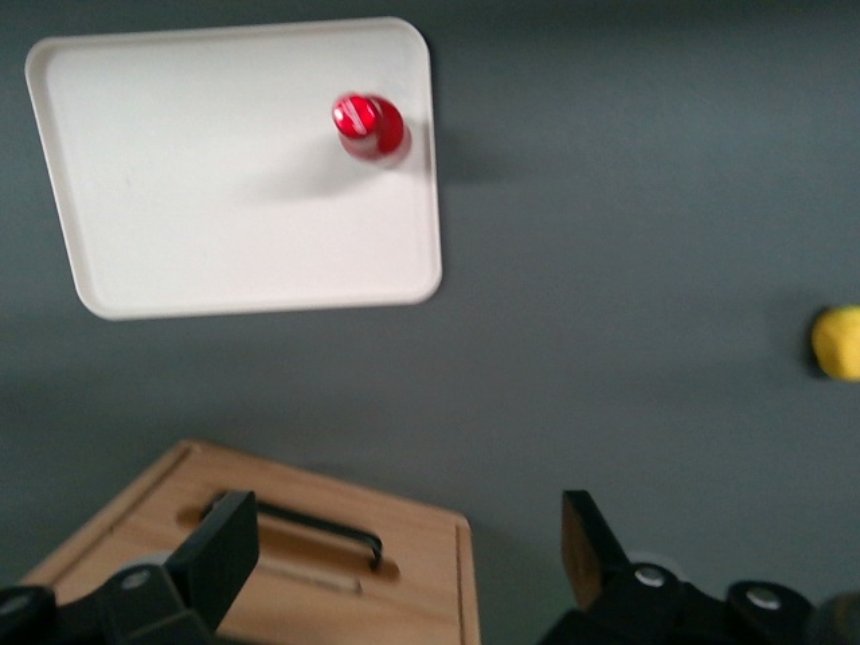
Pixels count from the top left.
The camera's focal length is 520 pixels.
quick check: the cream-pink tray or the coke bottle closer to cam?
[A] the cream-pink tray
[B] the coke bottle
B
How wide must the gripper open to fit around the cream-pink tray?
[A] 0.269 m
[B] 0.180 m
A
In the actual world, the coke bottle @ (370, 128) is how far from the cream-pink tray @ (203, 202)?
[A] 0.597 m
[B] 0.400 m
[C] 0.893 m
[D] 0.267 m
D
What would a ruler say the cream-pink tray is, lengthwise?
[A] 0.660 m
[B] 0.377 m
B
